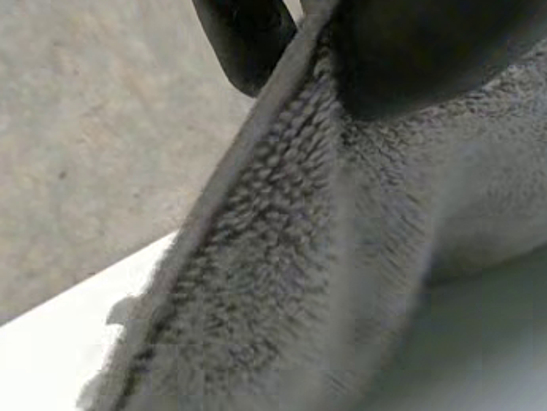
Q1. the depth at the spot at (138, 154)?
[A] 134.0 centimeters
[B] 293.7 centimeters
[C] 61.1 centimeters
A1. [C] 61.1 centimeters

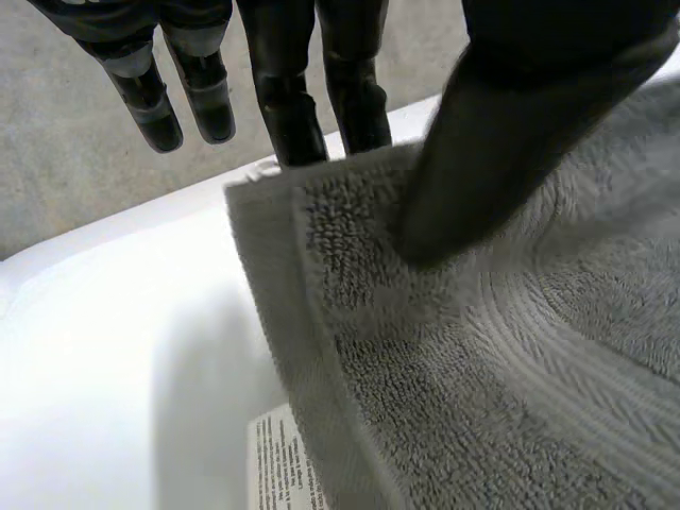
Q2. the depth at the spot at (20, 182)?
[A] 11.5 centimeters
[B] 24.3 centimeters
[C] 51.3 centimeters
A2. [C] 51.3 centimeters

